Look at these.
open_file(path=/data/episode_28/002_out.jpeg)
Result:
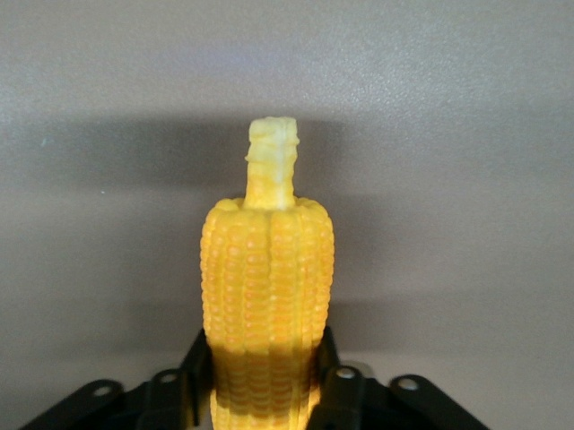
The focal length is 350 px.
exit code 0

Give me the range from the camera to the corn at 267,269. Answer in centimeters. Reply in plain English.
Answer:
12 cm, roughly.
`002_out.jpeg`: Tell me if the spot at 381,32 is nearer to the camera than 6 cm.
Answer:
no
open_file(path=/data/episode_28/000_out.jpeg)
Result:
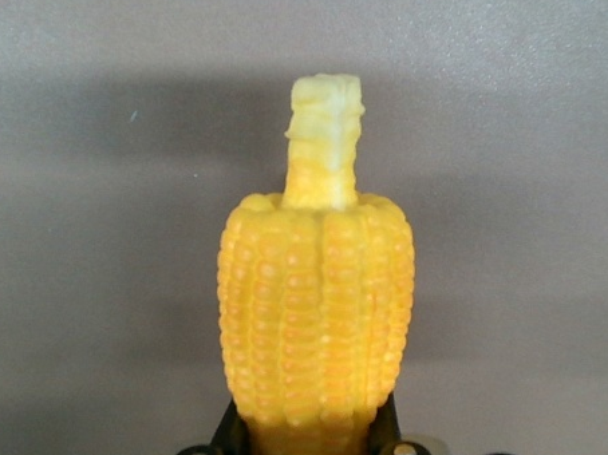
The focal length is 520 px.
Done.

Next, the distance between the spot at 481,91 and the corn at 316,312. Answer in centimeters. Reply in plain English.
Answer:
It comes to 11 cm.
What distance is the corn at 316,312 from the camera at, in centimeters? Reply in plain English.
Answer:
Somewhere near 13 cm.
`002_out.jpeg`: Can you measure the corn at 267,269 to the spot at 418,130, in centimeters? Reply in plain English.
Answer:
It's about 8 cm.
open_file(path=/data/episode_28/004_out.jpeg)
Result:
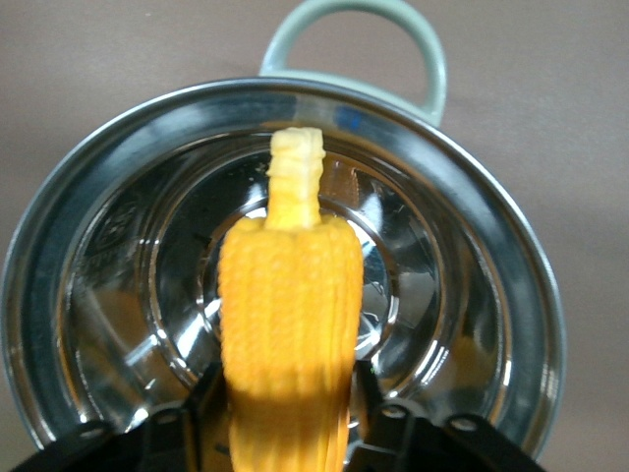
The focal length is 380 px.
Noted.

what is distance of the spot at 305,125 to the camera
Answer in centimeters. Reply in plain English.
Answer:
About 15 cm from the camera.
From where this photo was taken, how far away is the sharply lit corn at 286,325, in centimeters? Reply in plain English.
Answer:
About 14 cm.
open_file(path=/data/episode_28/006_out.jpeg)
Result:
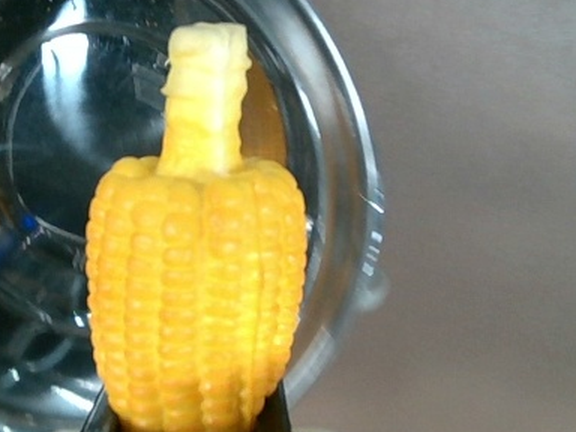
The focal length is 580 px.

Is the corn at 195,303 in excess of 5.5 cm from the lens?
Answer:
yes
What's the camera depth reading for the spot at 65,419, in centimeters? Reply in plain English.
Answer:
Close to 25 cm.
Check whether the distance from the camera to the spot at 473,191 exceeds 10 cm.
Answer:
yes
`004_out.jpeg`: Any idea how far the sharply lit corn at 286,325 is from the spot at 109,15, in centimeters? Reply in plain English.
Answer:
Around 26 cm.
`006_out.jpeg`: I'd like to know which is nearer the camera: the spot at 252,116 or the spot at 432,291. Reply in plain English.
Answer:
The spot at 252,116 sits closer.
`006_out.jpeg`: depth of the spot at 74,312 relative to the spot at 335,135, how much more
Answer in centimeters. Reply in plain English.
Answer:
Depth difference is 11 cm.
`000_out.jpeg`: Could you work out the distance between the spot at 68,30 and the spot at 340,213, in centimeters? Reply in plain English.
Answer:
About 13 cm.
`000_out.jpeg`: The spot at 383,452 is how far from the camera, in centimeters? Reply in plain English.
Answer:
Around 12 cm.
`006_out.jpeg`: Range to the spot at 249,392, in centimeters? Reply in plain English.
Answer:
Approximately 13 cm.
